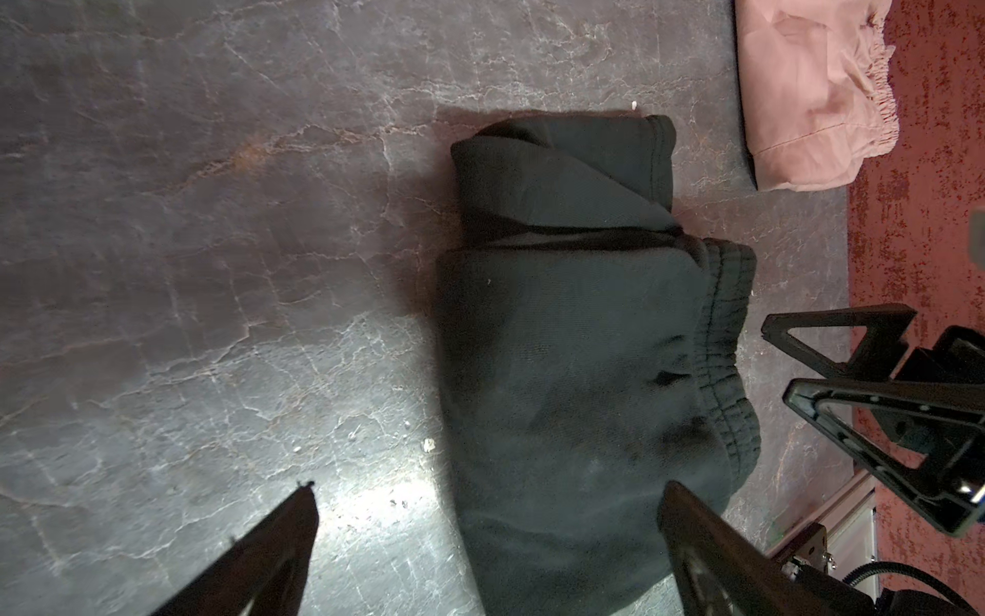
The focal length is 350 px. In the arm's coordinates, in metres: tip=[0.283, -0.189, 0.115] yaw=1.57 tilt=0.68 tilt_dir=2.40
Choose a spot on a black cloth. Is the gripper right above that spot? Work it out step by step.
Black cloth: at (590, 311)
Spot straight below the gripper: (390, 410)
Offset right in the picture: about 0.085 m
Offset up in the picture: about 0.049 m
Picture right, in the arm's axes = (cos(yaw), sin(yaw)) = (cos(1.57), sin(1.57)) = (0.001, 1.000)
Picture up, in the arm's axes = (-sin(yaw), cos(yaw)) = (-1.000, 0.001)
Move = offset right * picture right + offset up * picture up = 0.085 * (0.001, 1.000) + 0.049 * (-1.000, 0.001) = (-0.049, 0.085) m
New position = tip + move = (0.283, -0.189) + (-0.049, 0.085) = (0.234, -0.104) m
Distance to move = sqrt((-0.049)^2 + 0.085^2) = 0.098 m
Lined up (within 0.02 m)? 0.098 >= 0.02, so no
